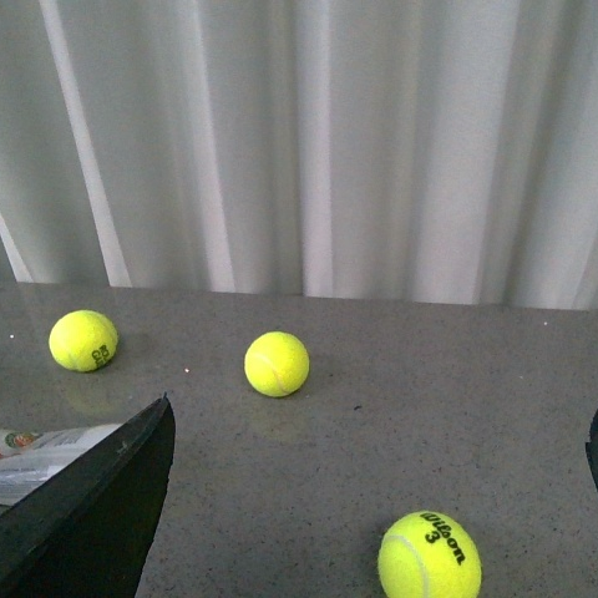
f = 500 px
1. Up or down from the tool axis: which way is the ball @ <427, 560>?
down
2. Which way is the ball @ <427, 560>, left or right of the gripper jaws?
right
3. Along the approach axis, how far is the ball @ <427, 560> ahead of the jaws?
about 10.7 cm
